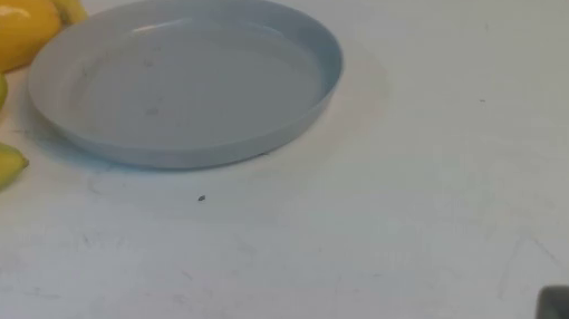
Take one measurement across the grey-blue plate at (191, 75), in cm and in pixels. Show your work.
Real span ≈ 18.8 cm
Edge pixels: (26, 82), (338, 82)
Span in pixels = 338 − 26 = 312 px
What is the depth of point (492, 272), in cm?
32.3
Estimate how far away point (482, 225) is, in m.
0.348
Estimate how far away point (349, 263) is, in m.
0.326
